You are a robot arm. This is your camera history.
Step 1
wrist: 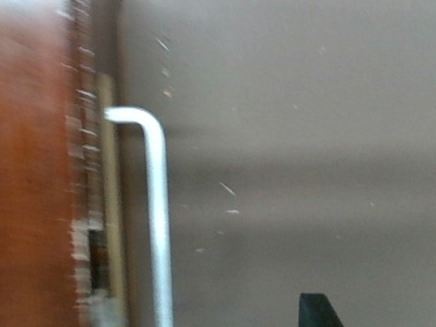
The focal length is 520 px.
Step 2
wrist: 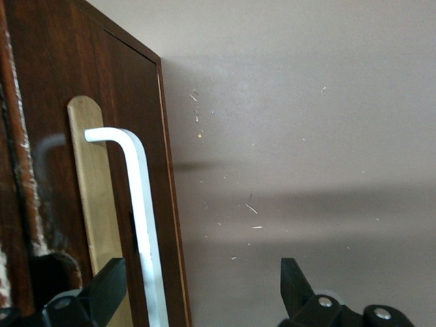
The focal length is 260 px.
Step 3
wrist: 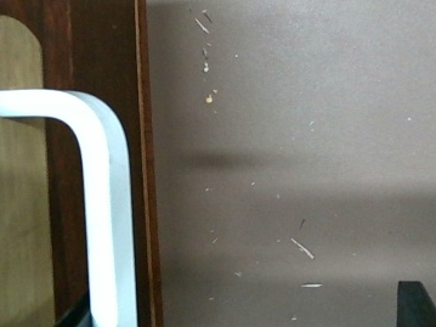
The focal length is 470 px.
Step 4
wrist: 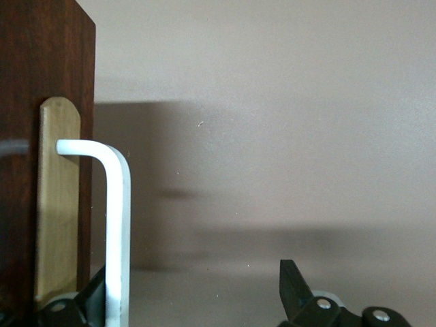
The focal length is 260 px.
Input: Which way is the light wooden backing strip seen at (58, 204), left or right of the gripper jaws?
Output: Left
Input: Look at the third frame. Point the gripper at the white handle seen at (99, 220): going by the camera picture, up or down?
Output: Up
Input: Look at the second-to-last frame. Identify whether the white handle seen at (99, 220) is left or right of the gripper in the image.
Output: Left
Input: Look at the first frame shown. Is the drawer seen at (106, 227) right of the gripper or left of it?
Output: Left
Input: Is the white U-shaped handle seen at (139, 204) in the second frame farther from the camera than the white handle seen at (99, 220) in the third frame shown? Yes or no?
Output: Yes
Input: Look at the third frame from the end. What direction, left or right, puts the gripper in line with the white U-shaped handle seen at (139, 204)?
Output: Left
